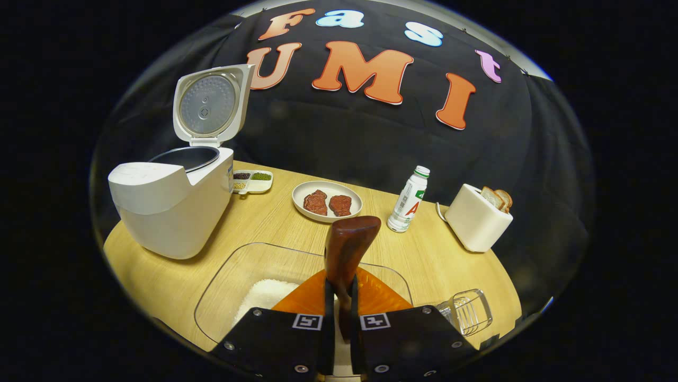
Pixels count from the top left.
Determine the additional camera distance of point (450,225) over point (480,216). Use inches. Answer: 5.1 in
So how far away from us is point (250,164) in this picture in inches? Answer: 26.5 in
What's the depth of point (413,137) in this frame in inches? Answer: 24.0 in
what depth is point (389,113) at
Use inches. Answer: 22.6 in
